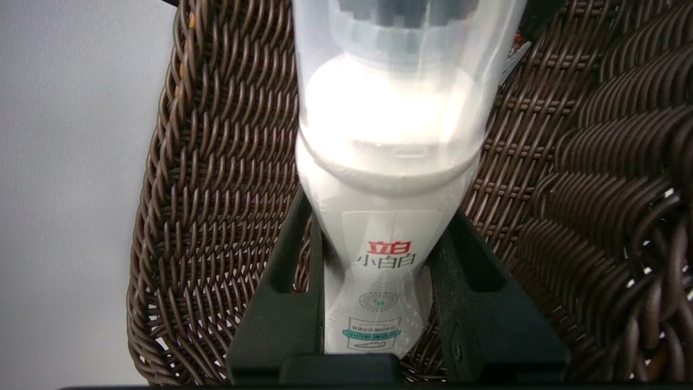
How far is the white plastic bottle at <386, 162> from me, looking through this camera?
Approximately 3.9 in
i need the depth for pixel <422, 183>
Approximately 4.0 in
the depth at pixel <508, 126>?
Approximately 6.7 in
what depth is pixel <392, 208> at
Approximately 4.3 in
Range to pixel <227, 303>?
Approximately 8.3 in
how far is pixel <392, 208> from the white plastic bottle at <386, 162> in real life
Approximately 0.7 in
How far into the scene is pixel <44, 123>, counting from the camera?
Approximately 5.3 in
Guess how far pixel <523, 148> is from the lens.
Approximately 6.6 in
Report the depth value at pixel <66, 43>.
Approximately 5.1 in
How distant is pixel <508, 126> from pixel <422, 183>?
Approximately 3.7 in
